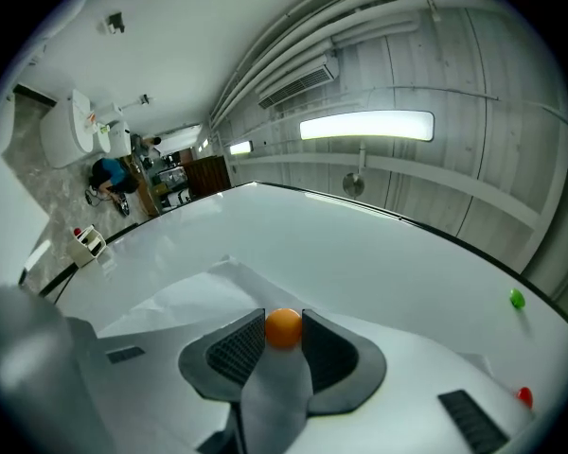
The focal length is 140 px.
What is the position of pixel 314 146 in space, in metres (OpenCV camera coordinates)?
(0.382, -1.022, 1.653)

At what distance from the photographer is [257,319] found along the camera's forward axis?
8.7 centimetres

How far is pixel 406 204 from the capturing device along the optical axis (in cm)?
109.9

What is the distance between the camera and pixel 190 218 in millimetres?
374

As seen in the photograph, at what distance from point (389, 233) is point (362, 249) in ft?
0.223

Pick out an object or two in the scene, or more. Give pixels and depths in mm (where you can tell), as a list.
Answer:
- green magnet (515, 298)
- small orange magnet (282, 327): 92 mm

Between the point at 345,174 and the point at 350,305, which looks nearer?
the point at 350,305

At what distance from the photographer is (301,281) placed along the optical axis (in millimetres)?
145

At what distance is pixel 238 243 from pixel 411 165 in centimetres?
130.0

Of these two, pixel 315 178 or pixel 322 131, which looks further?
pixel 315 178

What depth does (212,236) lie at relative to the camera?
255mm

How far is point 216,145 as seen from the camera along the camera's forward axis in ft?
12.891

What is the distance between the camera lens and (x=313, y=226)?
0.784 feet

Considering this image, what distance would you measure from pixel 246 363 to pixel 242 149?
2966 mm

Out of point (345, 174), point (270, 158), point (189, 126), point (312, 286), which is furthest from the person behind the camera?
point (189, 126)

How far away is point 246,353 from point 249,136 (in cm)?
331.9

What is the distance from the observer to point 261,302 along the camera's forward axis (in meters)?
0.131

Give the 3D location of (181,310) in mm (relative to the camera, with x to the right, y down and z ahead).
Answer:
(-115, 92, 124)
